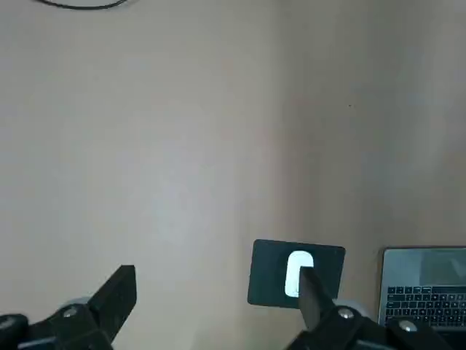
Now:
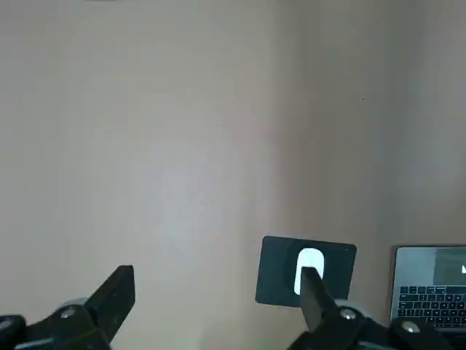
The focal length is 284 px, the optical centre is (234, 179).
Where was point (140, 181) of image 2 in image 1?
[135, 187]
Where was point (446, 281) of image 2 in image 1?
[432, 281]
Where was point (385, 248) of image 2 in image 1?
[373, 250]
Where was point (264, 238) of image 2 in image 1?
[255, 241]
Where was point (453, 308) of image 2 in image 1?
[439, 307]
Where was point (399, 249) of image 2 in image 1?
[386, 251]
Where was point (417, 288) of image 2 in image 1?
[404, 288]
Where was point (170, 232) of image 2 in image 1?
[163, 236]
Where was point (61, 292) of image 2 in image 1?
[59, 295]
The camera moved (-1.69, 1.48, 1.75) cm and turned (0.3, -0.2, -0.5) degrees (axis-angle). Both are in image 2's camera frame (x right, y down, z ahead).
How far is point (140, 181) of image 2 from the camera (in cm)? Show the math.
Match in image 1: (135, 187)
Lens distortion: small
Without the rotation = (135, 187) rotated by (-0.3, 0.2, 0.5) degrees = (136, 188)
Parallax in y = 188 − 181 = 7 px, too small to triangulate
Depth by eye ≈ 60.6 cm
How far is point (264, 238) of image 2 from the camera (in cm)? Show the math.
Match in image 1: (255, 241)
Lens distortion: small
Without the rotation = (255, 241) rotated by (-0.3, 0.2, 0.5) degrees = (255, 243)
Parallax in x = 255 − 264 = -9 px, too small to triangulate
Depth by eye ≈ 61.8 cm
